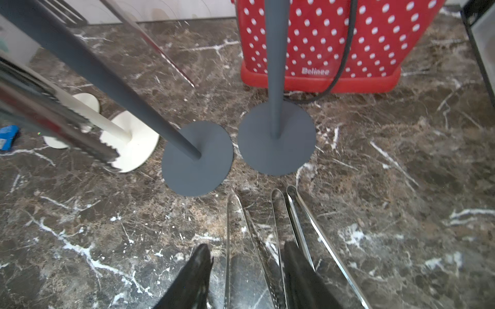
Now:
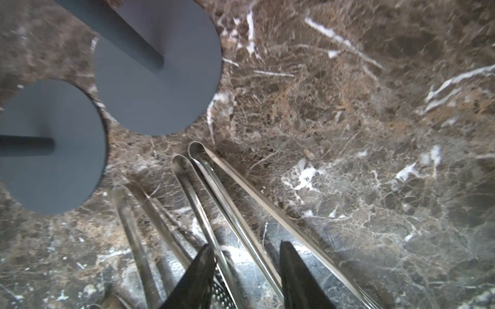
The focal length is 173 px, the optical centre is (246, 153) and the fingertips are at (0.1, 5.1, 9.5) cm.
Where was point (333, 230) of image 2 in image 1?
[370, 286]
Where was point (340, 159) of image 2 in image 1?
[382, 233]
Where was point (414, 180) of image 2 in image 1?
[440, 272]
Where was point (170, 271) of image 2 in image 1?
[240, 266]
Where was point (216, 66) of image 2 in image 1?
[310, 148]
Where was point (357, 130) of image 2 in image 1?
[397, 218]
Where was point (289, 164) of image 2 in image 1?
[345, 224]
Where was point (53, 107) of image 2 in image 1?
[208, 136]
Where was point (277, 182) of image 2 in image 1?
[334, 232]
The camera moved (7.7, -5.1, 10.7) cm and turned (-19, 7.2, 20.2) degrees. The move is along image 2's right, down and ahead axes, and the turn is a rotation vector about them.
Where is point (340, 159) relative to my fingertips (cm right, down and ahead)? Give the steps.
Match in image 1: (382, 233)
Lens distortion: small, but non-square pixels can throw off triangulation
Depth ≈ 16.5 cm
Right of the camera = (x - centre x) * depth / focal length = (340 - 246) * 16.5 / 173 = 9.0 cm
Down from the camera = (y - centre y) * depth / focal length = (159 - 153) * 16.5 / 173 = 0.6 cm
Offset = (right, down, depth) - fingertips = (9.0, 0.6, 16.5) - (0.1, 5.1, 9.5) = (8.9, -4.5, 7.0) cm
Between the fingers? no
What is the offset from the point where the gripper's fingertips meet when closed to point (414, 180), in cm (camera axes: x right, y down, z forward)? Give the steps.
Match in image 1: (440, 272)
Lens distortion: small, but non-square pixels can throw off triangulation
Depth ≈ 15.9 cm
Right of the camera = (x - centre x) * depth / focal length = (414 - 246) * 15.9 / 173 = 15.4 cm
Down from the camera = (y - centre y) * depth / focal length = (180 - 153) * 15.9 / 173 = 2.5 cm
Offset = (right, down, depth) - fingertips = (15.4, 2.5, 15.9) - (0.1, 5.1, 9.5) = (15.3, -2.6, 6.4) cm
Between the fingers? no
